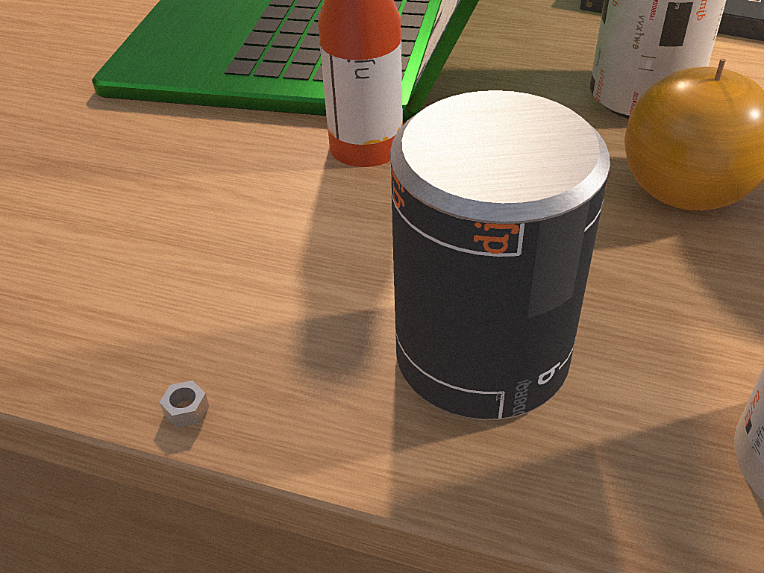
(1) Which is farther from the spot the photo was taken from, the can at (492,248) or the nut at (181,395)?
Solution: nut
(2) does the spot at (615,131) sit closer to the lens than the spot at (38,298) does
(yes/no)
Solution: no
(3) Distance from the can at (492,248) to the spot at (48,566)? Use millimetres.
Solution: 948
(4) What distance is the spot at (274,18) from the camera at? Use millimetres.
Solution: 558
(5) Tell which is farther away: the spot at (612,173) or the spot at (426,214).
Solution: spot at (612,173)
